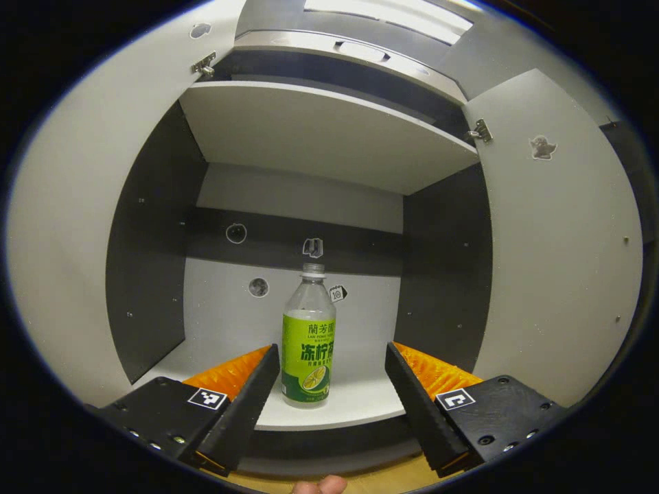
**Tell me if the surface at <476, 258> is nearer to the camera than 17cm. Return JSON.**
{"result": false}

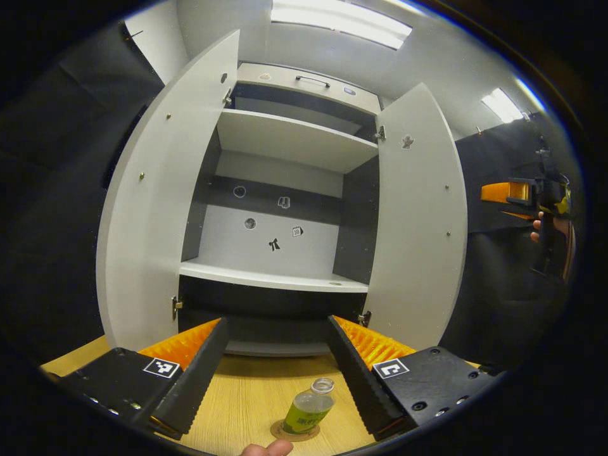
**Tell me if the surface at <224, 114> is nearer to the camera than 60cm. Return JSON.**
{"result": true}

